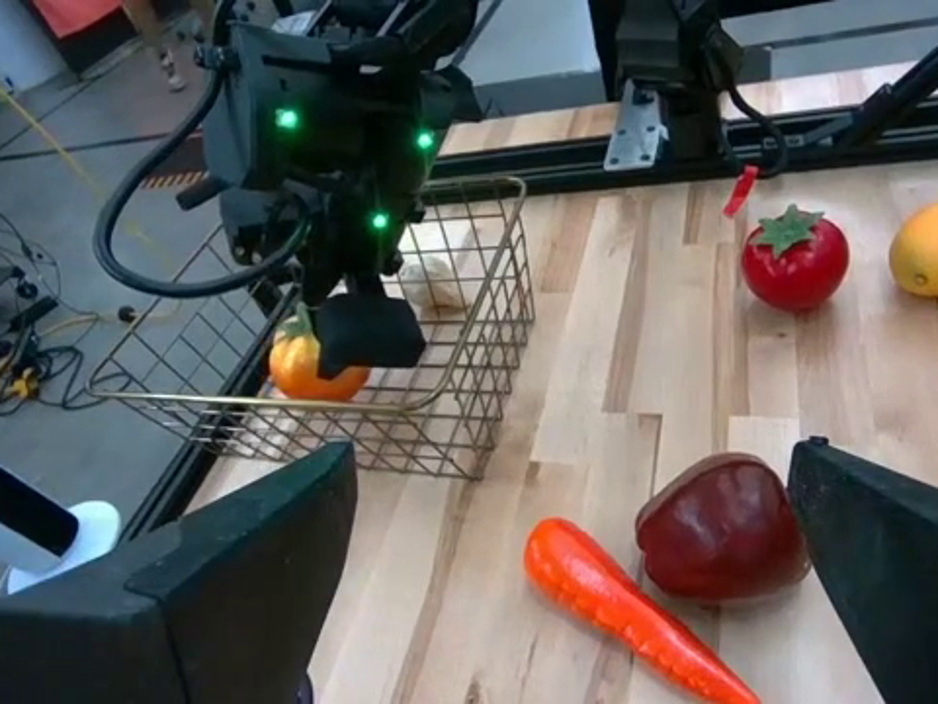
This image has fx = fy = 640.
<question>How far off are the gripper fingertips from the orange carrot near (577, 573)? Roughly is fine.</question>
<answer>10 inches</answer>
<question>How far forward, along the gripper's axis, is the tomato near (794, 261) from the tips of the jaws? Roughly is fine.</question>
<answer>13 inches</answer>
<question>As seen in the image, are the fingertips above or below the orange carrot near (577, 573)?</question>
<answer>Above</answer>
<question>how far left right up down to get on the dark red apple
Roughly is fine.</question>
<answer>Right 3 inches, then down 5 inches</answer>
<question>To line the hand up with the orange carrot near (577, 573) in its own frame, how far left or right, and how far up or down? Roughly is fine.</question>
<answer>Right 1 inch, then down 7 inches</answer>
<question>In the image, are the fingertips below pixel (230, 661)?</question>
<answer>No</answer>
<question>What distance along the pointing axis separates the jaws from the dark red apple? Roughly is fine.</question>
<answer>6 inches</answer>
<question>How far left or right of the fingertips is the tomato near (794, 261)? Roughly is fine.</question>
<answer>Right 7 inches</answer>
